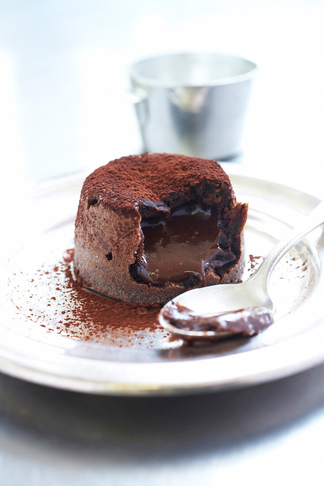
**Would the molten chocolate center make it through a 2.3 cm-wide passage? Reply YES or NO.**
NO

**Exceeds 2.5 cm in width: the metal cup? Reply YES or NO.**
YES

**Who's closer to the camera, the metal cup or the chocolate cake crust? Use a full sentence.**
Looking at the metal cup and the chocolate cake crust, the camera sits closer to the chocolate cake crust.

**I'm wondering whether the chocolate cake crust is less wide than 9 cm. Reply YES or NO.**
YES

